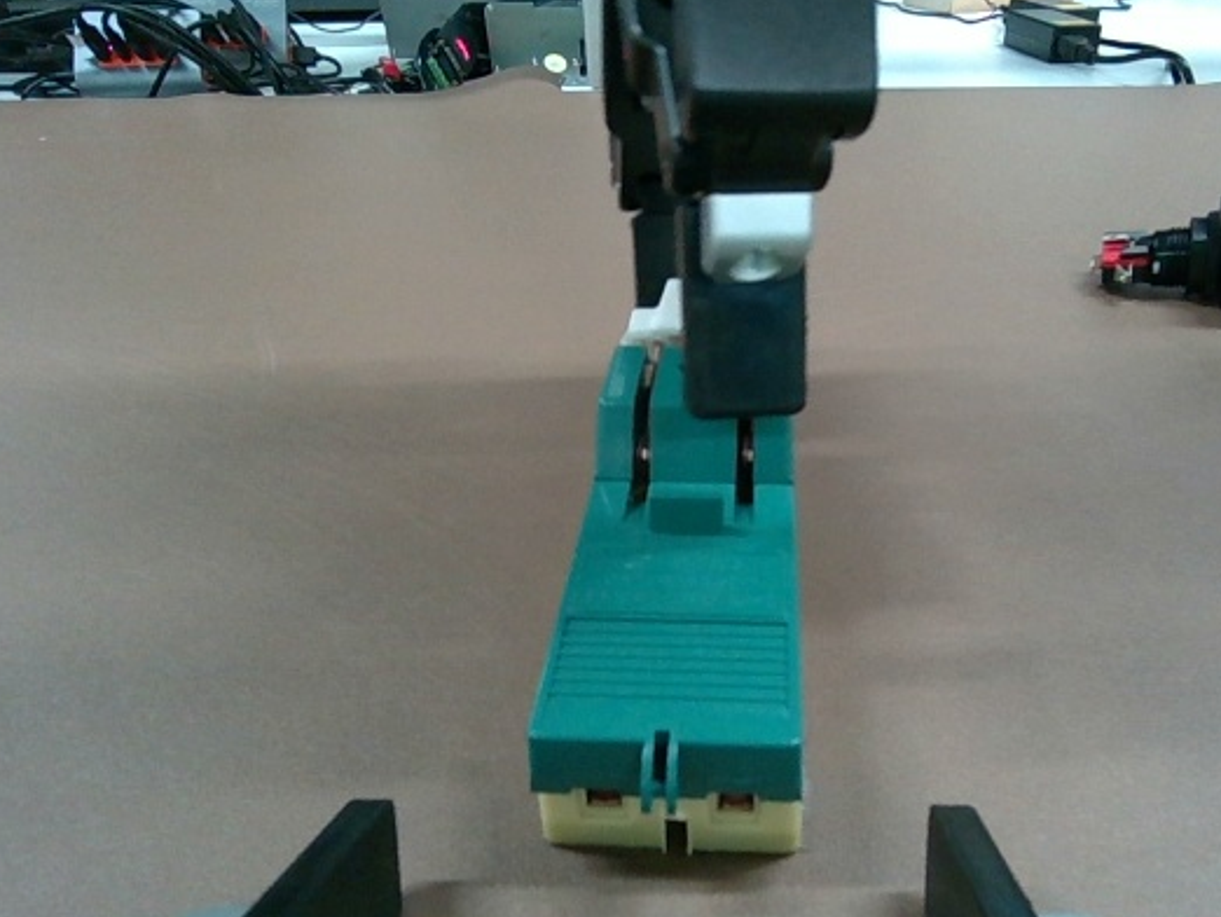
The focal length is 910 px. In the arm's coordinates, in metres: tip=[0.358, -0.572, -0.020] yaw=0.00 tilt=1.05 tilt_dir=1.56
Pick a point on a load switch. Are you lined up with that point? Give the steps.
Load switch: pixel (663, 646)
Where the gripper would land if it went straight down: (661, 860)
Offset right in the image ≈ 0.002 m
Offset up in the image ≈ 0.014 m
Image right, in the arm's axes = (cos(yaw), sin(yaw)) = (cos(0.00), sin(0.00)) = (1.000, 0.000)
Image up, in the arm's axes = (-sin(yaw), cos(yaw)) = (0.000, 1.000)
Move = offset right × image right + offset up × image up = 0.002 × (1.000, 0.000) + 0.014 × (0.000, 1.000) = (0.002, 0.014) m
Goal = tip + move = (0.358, -0.572) + (0.002, 0.014) = (0.360, -0.558) m
Length of the move = √(0.002² + 0.014²) = 0.014 m
Lined up (within 0.02 m)? 0.014 < 0.02, so yes
